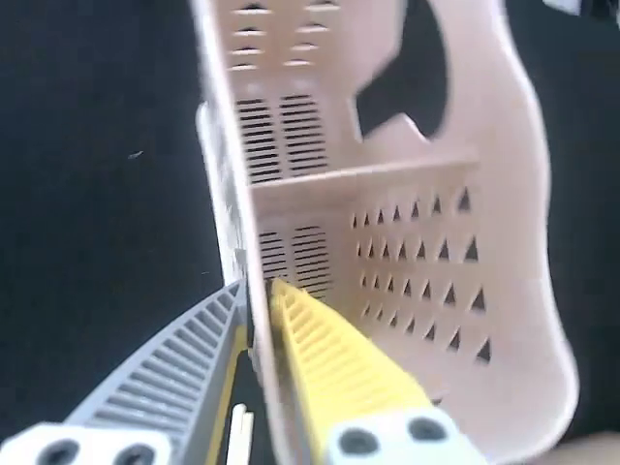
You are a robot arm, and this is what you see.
> Which is farther out, the point at (511,335) or the point at (36,178)?
point at (36,178)
> Estimate the extra distance from the camera to the point at (65,298) compared with the point at (79,446). Measure in cm. Just the number.
16.9
> If I'm looking through this camera, how far away is the point at (588,327) (cm)? Just the number.
28.5
> what depth is the point at (333,164) at
Measure in cm. Just the number.
26.4
> What's the distance to the point at (330,281) from the camera position (cm)? Just the number.
25.1
> Say how far the point at (588,327) is from the point at (330,281). Measure in cm. Just the number.
17.5
